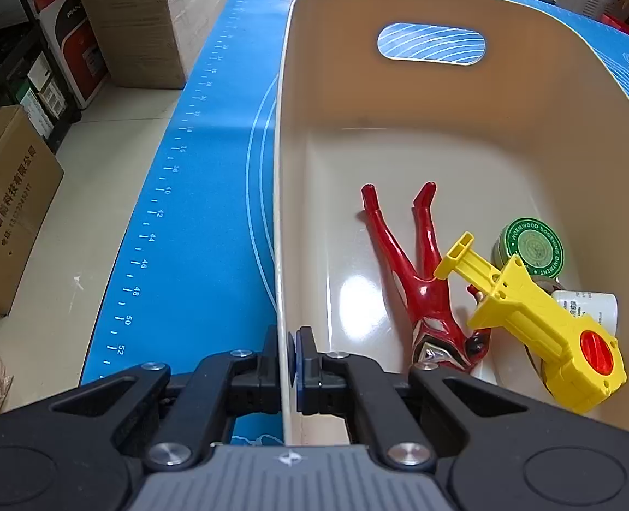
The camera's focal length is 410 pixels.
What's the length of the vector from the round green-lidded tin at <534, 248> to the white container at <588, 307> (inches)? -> 2.4
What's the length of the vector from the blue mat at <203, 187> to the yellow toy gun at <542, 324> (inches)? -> 9.0
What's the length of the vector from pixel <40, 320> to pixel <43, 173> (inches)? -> 13.1
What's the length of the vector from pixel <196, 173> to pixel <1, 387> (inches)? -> 26.8
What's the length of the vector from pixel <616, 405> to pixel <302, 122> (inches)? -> 10.7
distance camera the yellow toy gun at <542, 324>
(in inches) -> 6.6
